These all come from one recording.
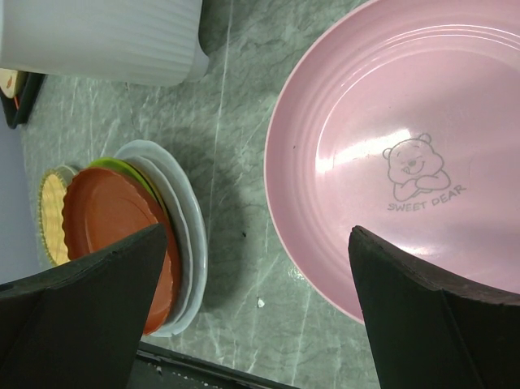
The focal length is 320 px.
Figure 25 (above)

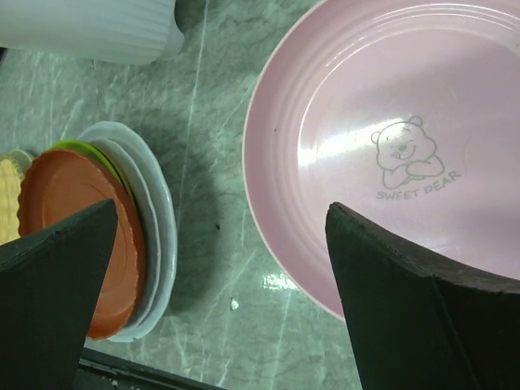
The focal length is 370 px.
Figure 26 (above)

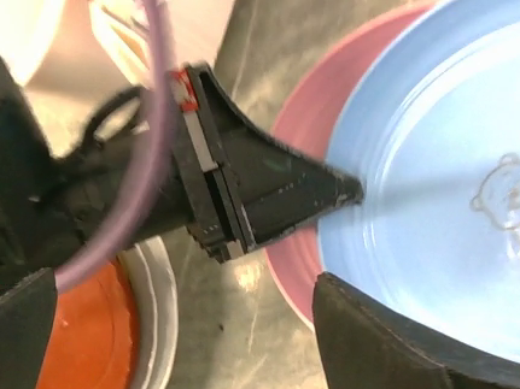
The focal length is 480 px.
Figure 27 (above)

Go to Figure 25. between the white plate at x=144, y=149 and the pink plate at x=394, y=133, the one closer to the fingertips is the pink plate.
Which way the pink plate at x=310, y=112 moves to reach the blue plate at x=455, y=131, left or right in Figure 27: right.
